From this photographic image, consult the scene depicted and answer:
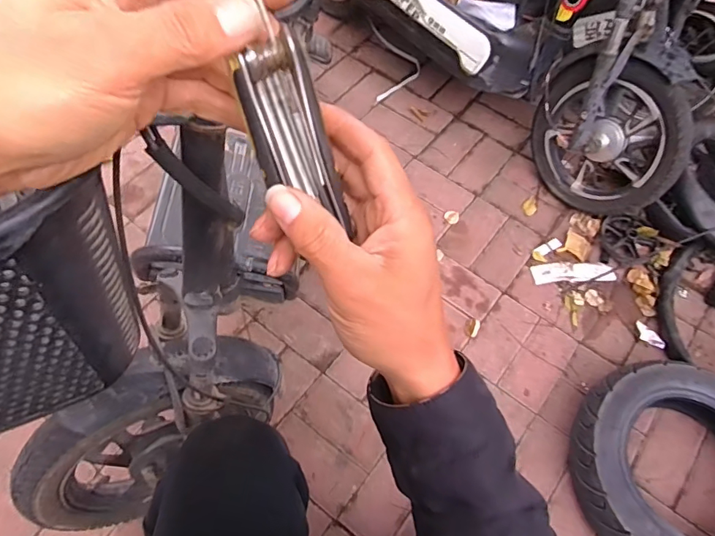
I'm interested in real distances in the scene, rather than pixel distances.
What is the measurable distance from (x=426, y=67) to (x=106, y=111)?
1.355 m

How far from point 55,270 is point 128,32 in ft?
0.508

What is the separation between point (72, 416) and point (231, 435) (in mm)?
214

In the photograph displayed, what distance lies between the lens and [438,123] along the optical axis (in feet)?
4.268

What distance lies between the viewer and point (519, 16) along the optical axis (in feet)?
3.632

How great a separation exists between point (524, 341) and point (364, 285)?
2.822 ft

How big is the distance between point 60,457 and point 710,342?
3.922 feet

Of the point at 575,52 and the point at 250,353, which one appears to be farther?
the point at 575,52

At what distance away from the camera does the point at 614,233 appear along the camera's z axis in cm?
110.6

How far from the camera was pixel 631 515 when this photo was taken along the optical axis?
733 millimetres

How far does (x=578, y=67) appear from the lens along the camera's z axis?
998 millimetres

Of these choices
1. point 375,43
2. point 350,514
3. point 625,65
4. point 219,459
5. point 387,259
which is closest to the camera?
point 387,259

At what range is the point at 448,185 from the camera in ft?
3.892

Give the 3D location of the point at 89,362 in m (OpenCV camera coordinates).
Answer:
(-0.195, 0.071, 0.350)

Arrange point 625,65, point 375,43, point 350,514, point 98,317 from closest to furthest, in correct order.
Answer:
1. point 98,317
2. point 350,514
3. point 625,65
4. point 375,43

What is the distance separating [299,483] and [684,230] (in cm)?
102.8

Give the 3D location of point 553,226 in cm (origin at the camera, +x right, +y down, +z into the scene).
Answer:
(49.1, -10.0, 113.7)

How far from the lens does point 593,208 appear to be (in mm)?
1107

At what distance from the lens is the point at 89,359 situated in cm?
34.8

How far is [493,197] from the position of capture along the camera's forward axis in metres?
1.173

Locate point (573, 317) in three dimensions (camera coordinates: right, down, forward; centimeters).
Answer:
(49.2, 11.2, 102.0)

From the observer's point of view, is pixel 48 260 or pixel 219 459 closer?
pixel 48 260
